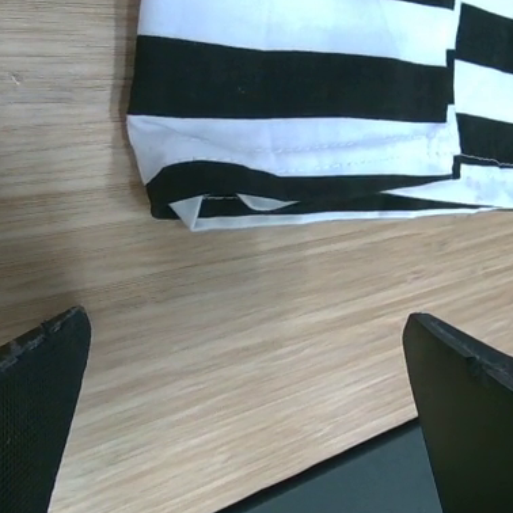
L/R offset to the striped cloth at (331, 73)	Right by 0.025 metres
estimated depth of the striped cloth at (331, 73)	0.162 metres
